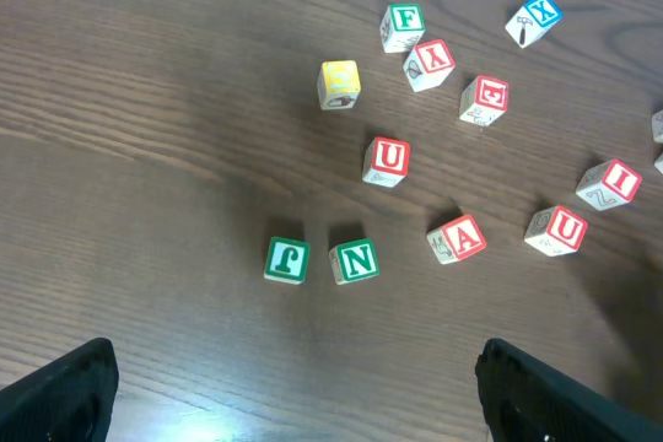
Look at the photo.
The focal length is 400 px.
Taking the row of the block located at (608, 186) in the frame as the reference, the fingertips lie below it.
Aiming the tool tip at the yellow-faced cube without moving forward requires 0.039 metres right and 0.026 metres up.
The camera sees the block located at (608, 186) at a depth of 0.345 metres.
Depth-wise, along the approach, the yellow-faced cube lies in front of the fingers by 0.293 metres.
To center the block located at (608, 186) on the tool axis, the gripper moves 0.276 metres right and 0.052 metres down.
